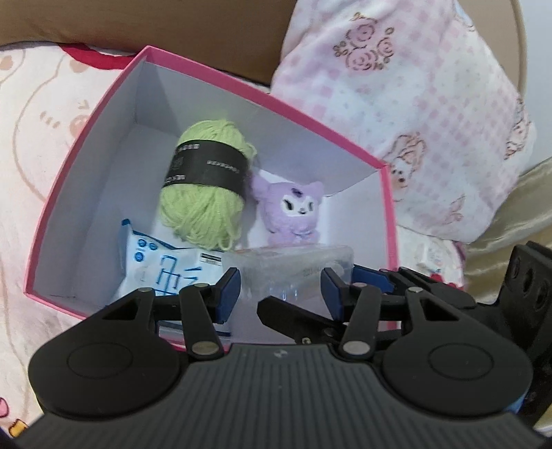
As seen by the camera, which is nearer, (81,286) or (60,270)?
(60,270)

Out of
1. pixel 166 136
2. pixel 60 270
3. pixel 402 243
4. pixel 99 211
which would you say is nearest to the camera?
pixel 60 270

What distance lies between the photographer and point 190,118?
0.242m

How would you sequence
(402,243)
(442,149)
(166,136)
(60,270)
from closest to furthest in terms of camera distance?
(60,270) < (166,136) < (442,149) < (402,243)

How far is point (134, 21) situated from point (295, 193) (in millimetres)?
301

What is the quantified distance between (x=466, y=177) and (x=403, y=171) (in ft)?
0.596

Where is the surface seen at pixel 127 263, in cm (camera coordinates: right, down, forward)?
(-12.1, 4.0, 17.8)

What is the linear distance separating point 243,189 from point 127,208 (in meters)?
0.117

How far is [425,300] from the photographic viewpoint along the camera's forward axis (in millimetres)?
82

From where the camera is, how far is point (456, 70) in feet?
0.877

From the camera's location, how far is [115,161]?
0.734 feet

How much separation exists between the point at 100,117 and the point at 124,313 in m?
0.136

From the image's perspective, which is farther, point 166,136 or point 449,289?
point 166,136

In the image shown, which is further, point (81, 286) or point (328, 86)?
point (328, 86)

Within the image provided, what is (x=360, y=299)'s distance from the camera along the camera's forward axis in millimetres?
87

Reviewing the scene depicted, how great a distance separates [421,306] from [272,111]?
8.22 inches

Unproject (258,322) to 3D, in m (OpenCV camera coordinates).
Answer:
(-0.021, 0.114, 0.251)

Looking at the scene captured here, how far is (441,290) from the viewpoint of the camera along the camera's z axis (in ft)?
0.563

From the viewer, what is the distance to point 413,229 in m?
0.461

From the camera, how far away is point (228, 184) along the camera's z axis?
0.208 metres

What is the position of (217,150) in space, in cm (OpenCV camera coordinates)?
(-5.2, -5.4, 21.2)

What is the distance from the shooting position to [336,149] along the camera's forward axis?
27.1cm

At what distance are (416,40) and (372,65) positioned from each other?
7.5cm
